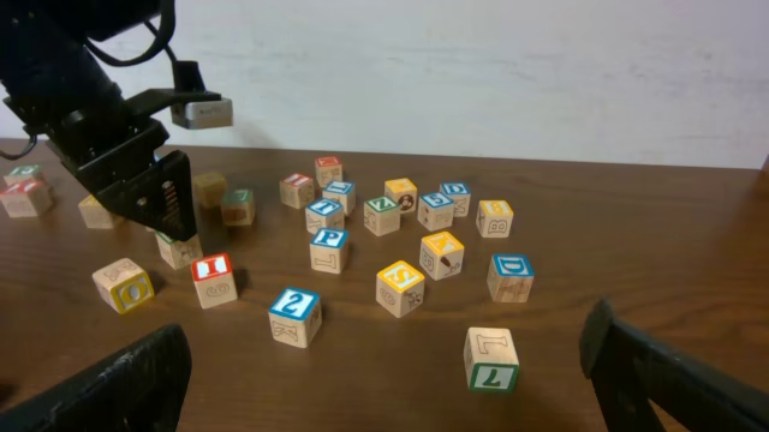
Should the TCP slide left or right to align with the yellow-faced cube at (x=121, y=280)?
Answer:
left
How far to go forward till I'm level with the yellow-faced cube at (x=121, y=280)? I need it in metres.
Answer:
~0.187 metres
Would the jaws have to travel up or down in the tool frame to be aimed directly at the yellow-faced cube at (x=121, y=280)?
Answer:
down
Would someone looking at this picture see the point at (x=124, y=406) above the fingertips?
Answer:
no
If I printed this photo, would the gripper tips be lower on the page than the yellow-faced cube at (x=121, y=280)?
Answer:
yes
